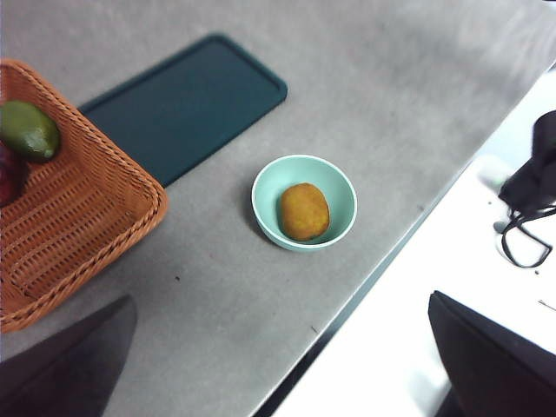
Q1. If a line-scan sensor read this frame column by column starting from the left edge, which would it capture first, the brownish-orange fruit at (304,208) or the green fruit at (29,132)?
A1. the green fruit

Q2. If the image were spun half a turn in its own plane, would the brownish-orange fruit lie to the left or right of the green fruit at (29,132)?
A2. left

